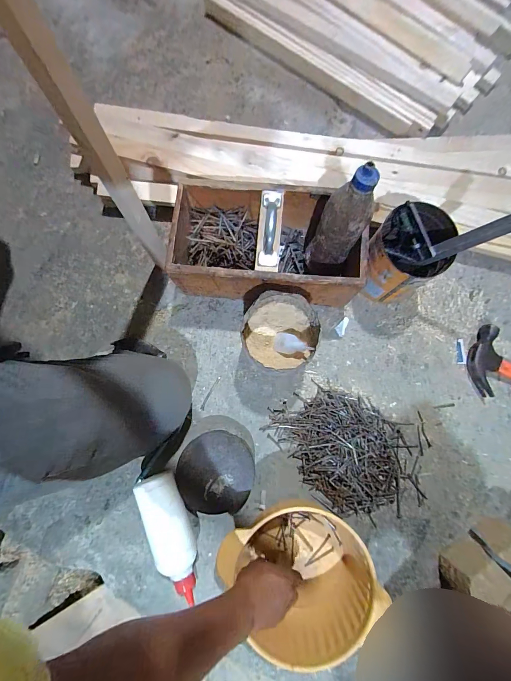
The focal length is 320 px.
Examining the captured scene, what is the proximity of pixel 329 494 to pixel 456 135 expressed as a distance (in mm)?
810

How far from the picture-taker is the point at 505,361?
2.026ft

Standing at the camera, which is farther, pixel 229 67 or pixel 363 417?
pixel 229 67

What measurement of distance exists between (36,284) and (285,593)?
0.726 metres

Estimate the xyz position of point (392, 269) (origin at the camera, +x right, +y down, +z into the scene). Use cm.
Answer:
(22.8, -11.9, 53.0)

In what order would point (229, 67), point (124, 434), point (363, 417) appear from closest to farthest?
point (124, 434)
point (363, 417)
point (229, 67)

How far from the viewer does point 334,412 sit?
0.595 metres

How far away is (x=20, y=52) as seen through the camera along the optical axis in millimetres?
248

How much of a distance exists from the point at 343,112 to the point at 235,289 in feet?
1.741

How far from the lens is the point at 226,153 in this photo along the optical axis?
2.073 feet

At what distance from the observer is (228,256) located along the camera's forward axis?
0.598 metres

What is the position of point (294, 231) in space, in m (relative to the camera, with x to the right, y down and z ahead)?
(0.081, -0.225, 0.655)

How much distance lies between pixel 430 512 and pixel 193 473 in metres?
0.438

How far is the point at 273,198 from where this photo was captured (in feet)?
1.790

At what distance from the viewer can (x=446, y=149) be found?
0.686 meters

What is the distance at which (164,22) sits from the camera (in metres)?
0.808

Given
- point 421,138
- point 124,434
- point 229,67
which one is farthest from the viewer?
point 229,67

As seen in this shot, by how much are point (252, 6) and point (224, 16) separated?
0.069 metres

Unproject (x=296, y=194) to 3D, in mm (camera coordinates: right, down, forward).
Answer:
(70, -254, 552)

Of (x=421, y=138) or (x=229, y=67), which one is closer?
(x=421, y=138)

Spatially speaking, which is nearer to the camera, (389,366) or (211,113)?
(389,366)

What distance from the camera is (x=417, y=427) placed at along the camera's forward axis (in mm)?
610

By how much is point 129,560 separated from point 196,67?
106.4cm
